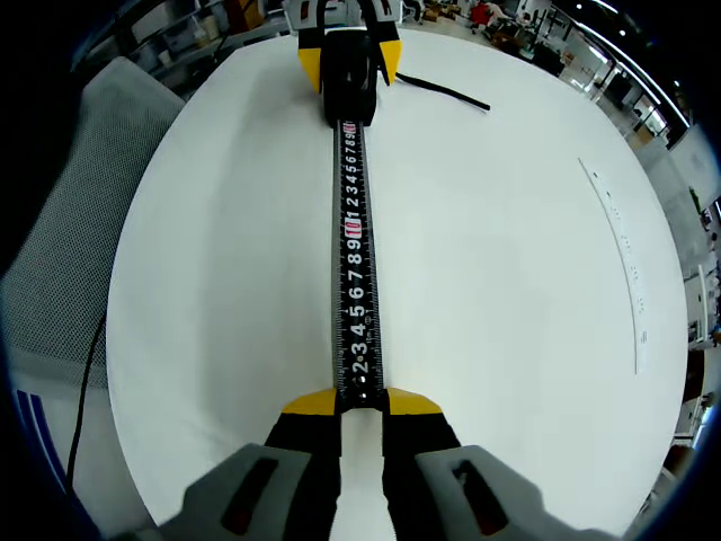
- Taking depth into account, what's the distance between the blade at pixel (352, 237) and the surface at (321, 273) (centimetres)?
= 2.9
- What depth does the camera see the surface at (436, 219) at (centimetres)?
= 15.7
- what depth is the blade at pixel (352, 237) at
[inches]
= 5.6
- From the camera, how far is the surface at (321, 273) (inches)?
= 5.7
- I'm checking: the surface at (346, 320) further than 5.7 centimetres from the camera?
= Yes
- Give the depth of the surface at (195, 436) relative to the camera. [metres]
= 0.110
